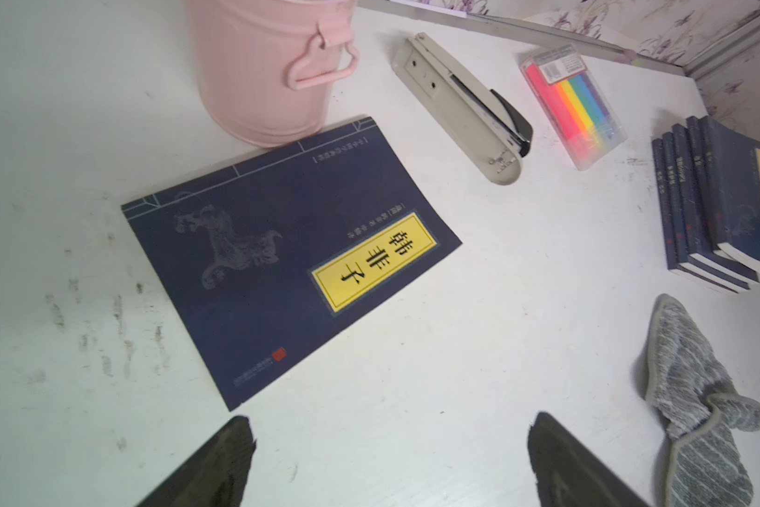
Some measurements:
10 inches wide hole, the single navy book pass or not Yes.
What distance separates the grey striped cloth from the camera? 12.0 inches.
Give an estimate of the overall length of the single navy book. 7.2 inches.
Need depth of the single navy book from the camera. 8.3 inches.
